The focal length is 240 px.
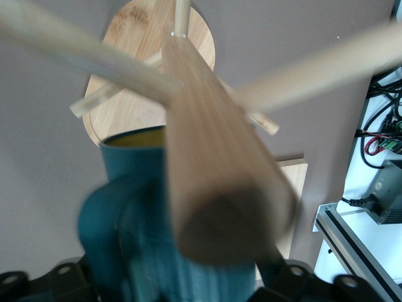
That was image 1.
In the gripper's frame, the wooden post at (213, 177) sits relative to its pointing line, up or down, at 6.5 centimeters up.
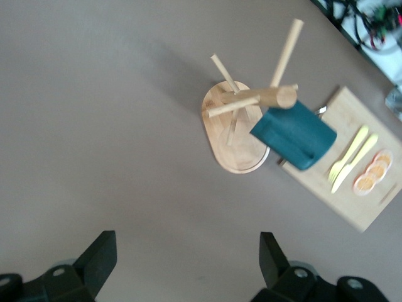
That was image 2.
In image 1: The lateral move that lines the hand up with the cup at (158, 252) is 0.9 centimeters to the left.
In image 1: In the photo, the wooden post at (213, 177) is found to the right of the gripper.
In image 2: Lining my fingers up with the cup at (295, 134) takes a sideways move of 12.8 centimeters to the right.
